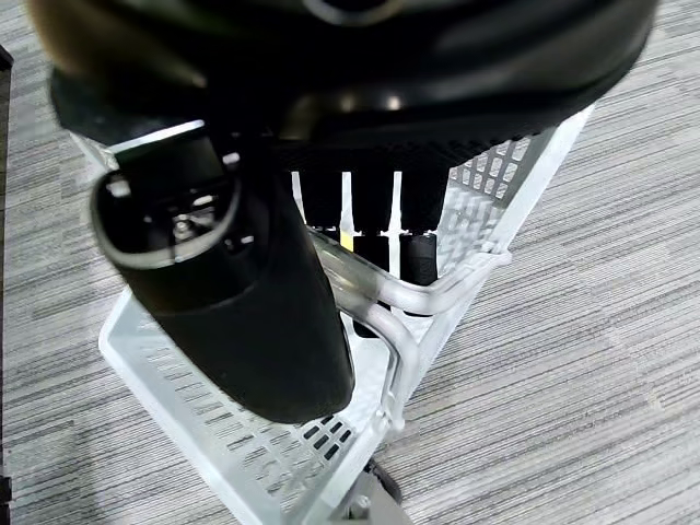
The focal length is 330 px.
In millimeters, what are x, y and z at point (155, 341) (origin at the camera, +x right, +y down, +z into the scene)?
(-189, 68, 323)

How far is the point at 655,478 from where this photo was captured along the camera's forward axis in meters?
0.51

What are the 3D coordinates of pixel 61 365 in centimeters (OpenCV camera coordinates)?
(-56.2, 18.4, 64.1)

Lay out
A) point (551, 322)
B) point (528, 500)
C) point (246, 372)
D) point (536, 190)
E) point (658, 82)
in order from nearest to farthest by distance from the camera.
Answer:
point (246, 372) → point (536, 190) → point (528, 500) → point (551, 322) → point (658, 82)

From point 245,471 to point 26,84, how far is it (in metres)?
1.32

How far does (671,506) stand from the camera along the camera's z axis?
491 millimetres

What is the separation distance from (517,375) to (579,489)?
18.4 cm

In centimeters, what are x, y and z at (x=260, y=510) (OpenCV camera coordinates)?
(-6.2, 16.8, 23.2)

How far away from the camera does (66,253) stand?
0.73 metres

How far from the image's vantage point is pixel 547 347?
1.944 ft

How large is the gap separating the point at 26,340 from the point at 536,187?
0.92m

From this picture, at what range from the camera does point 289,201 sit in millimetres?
66

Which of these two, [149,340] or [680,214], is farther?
[680,214]

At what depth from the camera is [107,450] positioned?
1.901 ft

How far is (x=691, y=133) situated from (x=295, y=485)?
107.9cm

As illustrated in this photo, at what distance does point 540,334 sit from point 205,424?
574 mm

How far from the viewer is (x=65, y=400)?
0.61m

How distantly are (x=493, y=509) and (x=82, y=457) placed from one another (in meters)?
0.70

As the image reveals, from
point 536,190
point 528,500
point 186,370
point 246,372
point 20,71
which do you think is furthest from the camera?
point 20,71

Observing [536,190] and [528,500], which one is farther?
[528,500]

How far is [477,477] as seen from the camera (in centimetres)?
52.8

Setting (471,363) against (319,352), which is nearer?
(319,352)

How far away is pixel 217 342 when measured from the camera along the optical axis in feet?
0.22
